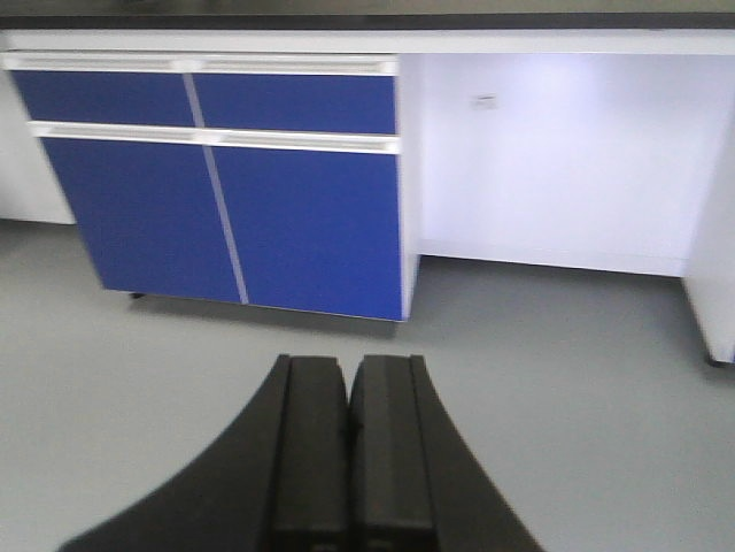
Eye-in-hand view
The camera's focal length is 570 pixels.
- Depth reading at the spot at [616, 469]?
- About 1.07 m.
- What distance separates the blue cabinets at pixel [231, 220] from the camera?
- The camera is 1.23 m from the blue cabinets at pixel [231, 220].
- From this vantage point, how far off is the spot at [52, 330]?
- Maybe 1.51 m.
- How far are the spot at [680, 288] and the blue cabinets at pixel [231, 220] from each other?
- It comes to 1.04 m.
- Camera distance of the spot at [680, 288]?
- That's 1.33 m.
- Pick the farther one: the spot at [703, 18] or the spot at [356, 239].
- The more distant is the spot at [356, 239].
